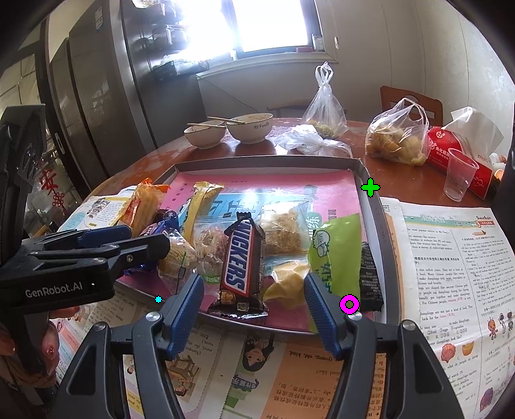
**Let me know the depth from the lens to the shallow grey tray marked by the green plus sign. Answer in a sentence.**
The estimated depth of the shallow grey tray marked by the green plus sign from the camera is 19.4 cm.

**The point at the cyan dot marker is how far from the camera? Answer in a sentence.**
The distance from the camera to the point at the cyan dot marker is 12.7 cm.

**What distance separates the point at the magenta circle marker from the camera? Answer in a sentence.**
The distance from the camera to the point at the magenta circle marker is 10.2 cm.

